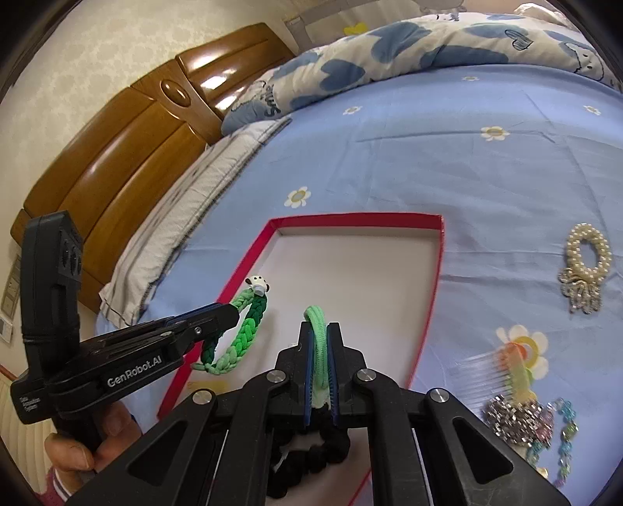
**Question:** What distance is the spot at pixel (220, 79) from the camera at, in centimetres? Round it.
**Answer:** Roughly 84 cm from the viewpoint.

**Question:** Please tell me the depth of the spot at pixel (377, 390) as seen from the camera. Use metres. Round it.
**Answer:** Roughly 0.07 m.

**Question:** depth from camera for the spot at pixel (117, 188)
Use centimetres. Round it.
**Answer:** Roughly 62 cm.

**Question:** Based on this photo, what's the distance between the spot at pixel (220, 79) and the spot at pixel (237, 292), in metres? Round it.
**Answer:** Straight line: 1.16 m.

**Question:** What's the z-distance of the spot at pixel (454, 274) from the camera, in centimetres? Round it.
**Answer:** Close to 18 cm.

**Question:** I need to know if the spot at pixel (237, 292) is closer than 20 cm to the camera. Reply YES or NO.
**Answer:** NO

